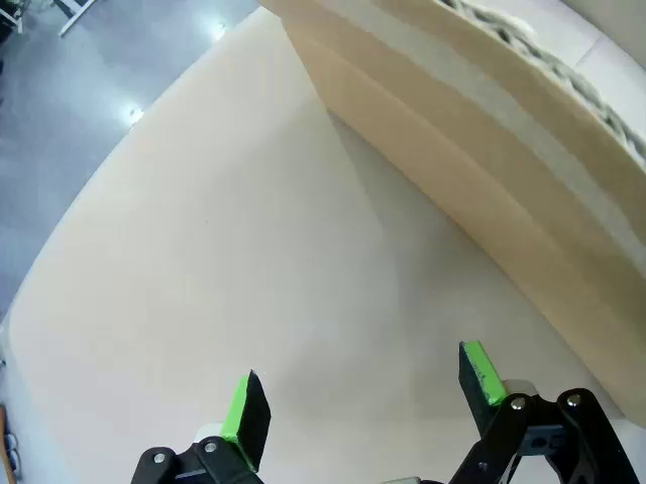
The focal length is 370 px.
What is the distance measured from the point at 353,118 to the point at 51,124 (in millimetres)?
2301

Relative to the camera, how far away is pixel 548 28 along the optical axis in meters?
0.238

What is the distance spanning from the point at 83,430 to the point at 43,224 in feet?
5.964

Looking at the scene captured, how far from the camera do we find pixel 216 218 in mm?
282

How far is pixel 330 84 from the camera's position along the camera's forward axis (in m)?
0.213

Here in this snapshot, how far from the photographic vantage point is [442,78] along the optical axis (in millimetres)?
107

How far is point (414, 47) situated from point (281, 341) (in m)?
0.211

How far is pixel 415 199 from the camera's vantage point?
249 mm

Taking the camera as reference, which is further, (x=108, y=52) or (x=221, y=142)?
(x=108, y=52)

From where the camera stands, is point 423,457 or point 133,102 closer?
point 423,457

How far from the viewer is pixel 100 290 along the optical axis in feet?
0.995

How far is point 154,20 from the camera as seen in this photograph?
62.78 inches

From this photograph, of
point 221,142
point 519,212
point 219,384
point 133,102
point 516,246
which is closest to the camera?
point 519,212

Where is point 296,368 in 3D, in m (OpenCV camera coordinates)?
(-0.018, 0.088, 0.252)

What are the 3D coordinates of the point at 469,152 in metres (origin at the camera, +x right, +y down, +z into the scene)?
(0.060, -0.037, 0.135)

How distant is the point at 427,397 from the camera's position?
0.752 ft

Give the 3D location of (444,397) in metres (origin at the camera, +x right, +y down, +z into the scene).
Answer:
(0.085, 0.104, 0.226)

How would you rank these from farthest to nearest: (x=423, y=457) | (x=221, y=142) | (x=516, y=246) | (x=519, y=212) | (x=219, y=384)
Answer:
(x=221, y=142), (x=219, y=384), (x=423, y=457), (x=516, y=246), (x=519, y=212)

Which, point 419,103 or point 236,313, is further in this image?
point 236,313

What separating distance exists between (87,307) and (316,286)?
234 mm

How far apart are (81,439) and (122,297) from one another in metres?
0.178

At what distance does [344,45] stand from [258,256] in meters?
0.167

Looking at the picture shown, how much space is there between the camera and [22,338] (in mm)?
332
